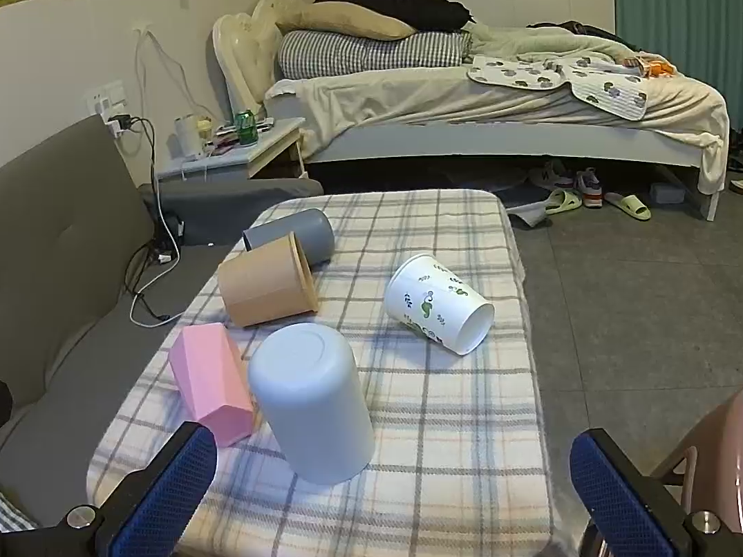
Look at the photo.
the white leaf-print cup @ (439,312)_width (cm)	6.0
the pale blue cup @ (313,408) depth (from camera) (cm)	24.6
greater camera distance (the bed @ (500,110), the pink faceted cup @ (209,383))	bed
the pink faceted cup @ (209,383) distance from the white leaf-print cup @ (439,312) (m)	0.199
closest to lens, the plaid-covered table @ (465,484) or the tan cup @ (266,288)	plaid-covered table
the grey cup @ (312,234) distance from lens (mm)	504
